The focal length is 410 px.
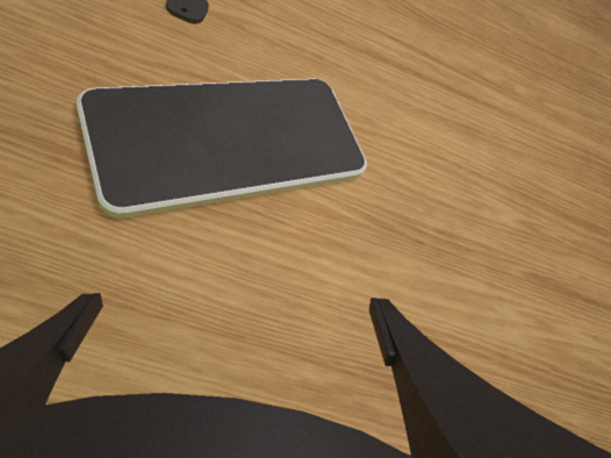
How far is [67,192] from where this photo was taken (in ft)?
0.59

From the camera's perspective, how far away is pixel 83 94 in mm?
194

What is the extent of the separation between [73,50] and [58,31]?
0.047 feet

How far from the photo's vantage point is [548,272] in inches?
10.64

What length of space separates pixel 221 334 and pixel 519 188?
0.757 feet

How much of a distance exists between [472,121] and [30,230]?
287mm

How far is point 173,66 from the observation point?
232mm

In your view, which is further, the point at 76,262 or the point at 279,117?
the point at 279,117

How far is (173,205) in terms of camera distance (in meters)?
0.19

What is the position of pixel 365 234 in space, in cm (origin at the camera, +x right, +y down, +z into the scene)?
(3.3, 0.3, 23.1)

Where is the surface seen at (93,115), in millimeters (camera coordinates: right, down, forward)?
(-101, -54, 192)

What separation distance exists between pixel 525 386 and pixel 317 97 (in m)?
0.20

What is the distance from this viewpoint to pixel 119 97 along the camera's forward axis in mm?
201

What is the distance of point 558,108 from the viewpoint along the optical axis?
1.180 ft

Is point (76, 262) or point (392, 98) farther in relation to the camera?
point (392, 98)

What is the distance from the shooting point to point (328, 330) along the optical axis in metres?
0.20
